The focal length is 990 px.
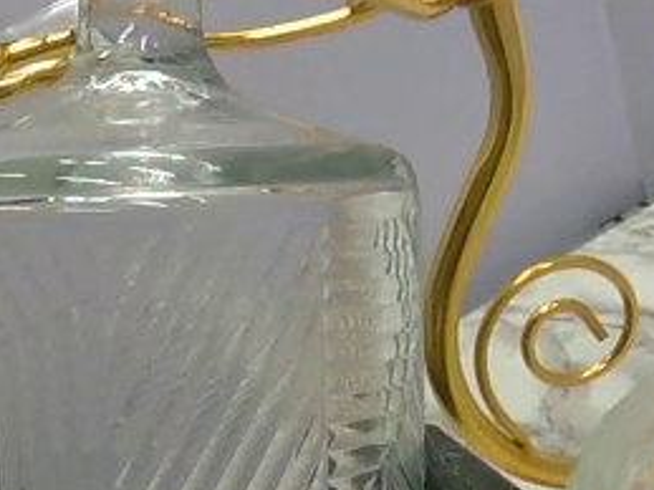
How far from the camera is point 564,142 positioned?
2.832ft

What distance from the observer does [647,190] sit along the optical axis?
0.918 m

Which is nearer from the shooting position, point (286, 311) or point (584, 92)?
point (286, 311)

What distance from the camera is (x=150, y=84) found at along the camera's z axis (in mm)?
116

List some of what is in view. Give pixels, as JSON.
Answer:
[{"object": "inverted wine glass", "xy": [147, 471]}]

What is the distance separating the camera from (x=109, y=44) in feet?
0.389

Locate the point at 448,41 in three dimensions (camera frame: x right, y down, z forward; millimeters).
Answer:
(90, -154, 786)

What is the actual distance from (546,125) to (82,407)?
78.7 cm

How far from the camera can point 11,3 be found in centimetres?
60.5

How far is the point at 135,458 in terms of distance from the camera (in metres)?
0.099

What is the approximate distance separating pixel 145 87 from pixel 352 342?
3.8 cm

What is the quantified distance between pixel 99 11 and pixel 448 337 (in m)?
0.143

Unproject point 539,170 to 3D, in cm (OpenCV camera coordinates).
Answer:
(17.3, -6.0, 85.2)

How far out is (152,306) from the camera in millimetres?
99

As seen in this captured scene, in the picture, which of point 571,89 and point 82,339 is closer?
point 82,339

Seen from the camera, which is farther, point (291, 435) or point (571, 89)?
point (571, 89)

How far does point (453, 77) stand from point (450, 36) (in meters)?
0.030

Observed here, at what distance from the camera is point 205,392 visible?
10.0cm
